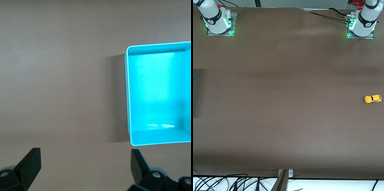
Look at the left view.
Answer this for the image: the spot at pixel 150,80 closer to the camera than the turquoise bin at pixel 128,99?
no

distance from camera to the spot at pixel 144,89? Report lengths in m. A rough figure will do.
The depth is 0.58 metres.

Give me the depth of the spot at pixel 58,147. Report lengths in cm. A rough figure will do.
It's about 62 centimetres away.

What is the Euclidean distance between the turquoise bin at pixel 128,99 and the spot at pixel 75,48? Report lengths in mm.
About 266 millimetres, straight-line.

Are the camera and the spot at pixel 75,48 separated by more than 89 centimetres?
no

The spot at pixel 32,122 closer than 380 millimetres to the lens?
no

